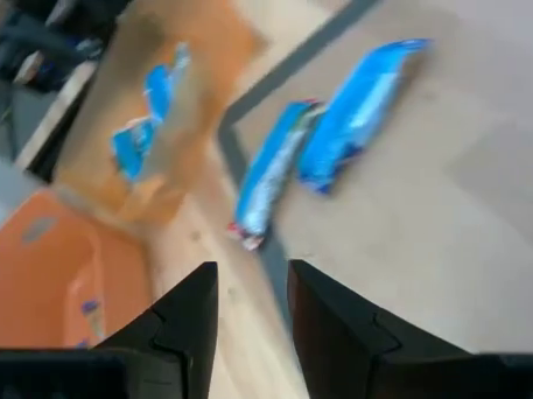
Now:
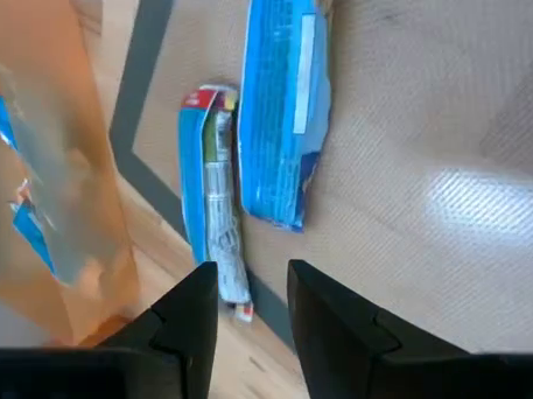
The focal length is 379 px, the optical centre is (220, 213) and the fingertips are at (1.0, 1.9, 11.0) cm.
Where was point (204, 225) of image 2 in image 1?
[265, 168]
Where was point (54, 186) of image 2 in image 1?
[166, 128]
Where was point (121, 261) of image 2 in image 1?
[174, 194]
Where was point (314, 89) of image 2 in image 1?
[376, 108]
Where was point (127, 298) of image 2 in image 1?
[161, 218]
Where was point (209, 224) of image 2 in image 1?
[269, 168]
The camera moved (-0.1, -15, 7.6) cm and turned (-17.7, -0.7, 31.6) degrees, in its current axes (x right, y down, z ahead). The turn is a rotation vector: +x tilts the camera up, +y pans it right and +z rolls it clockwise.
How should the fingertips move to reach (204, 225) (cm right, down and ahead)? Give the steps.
Same point in image 1: (265, 168)
Lens distortion: small
Corrected for the turn = (265, 168) rotated by (17.7, 0.7, -31.6) degrees = (207, 26)
Shift in y = 26 - 225 = -199 px
Pixels from centre = 26 - 213 = -187 px
Depth = (focal length * move down - pixels from centre * move ahead) / shift = (379 * (-15) - (-187) * 7.6) / (-199) = (-5685 - (-1421.2)) / (-199) = -4263.8 / (-199) = 21.4 cm
Right of the camera = (x - centre x) * depth / focal length = (204 - 220) * 21.4 / 379 = -0.9 cm
Down from the camera = (y - centre y) * depth / focal length = (225 - 213) * 21.4 / 379 = 0.7 cm
From the fingertips = (right, down, depth) - fingertips = (-0.9, 0.7, 21.4) - (1.0, 1.9, 11.0) = (-1.9, -1.2, 10.4) cm
Would the fingertips close on that exact spot? no
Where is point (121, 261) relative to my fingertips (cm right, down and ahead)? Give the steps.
Same point in image 1: (174, 194)
Lens distortion: small
Corrected for the turn = (174, 194) rotated by (17.7, 0.7, -31.6) degrees = (140, 105)
Shift in y = 105 - 261 = -156 px
Pixels from centre = 105 - 213 = -108 px
Depth = (focal length * move down - pixels from centre * move ahead) / shift = (379 * (-15) - (-108) * 7.6) / (-156) = (-5685 - (-820.8)) / (-156) = -4864.2 / (-156) = 31.2 cm
Right of the camera = (x - centre x) * depth / focal length = (121 - 220) * 31.2 / 379 = -8.1 cm
Down from the camera = (y - centre y) * depth / focal length = (261 - 213) * 31.2 / 379 = 4.0 cm
From the fingertips = (right, down, depth) - fingertips = (-8.1, 4.0, 31.2) - (1.0, 1.9, 11.0) = (-9.1, 2.1, 20.2) cm
Would the fingertips close on that exact spot? no
